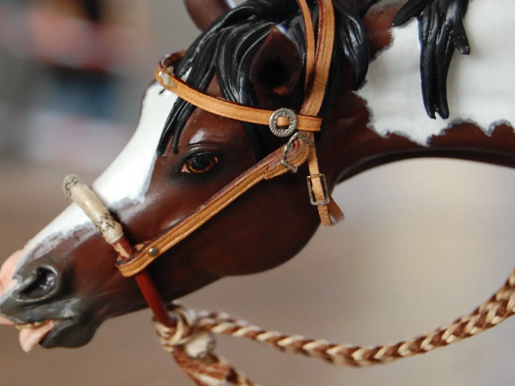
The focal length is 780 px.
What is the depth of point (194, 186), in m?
0.109
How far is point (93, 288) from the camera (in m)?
0.114
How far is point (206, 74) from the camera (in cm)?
10.6
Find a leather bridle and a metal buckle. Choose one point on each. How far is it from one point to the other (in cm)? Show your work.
Leather bridle: at (258, 171), depth ≈ 10.6 cm
Metal buckle: at (289, 148), depth ≈ 10.6 cm
Offset in the image plane ≈ 0.5 cm
Depth offset = 10.6 − 10.6 = 0.0 cm
Straight-line distance = √(offset in the image plane² + depth offset²) = √(0.5² + 0.0²) = 0.5 cm
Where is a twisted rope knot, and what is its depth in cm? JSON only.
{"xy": [185, 334], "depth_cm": 12.2}
